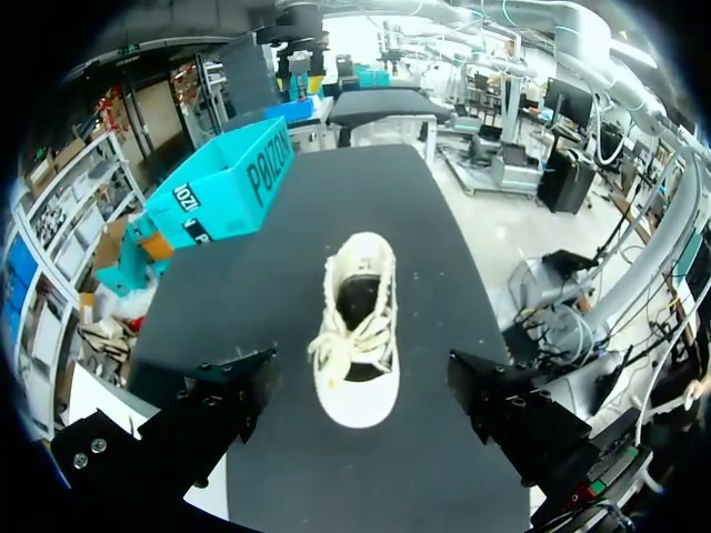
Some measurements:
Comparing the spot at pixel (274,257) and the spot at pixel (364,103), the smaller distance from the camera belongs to the spot at pixel (274,257).
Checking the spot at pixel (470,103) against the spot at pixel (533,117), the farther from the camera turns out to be the spot at pixel (470,103).
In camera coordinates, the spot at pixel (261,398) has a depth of 8.0 centimetres.
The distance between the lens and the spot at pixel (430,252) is 39.3 centimetres.
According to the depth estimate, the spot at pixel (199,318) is 32.9 centimetres from the camera.
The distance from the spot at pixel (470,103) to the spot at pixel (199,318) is 404.3 centimetres.
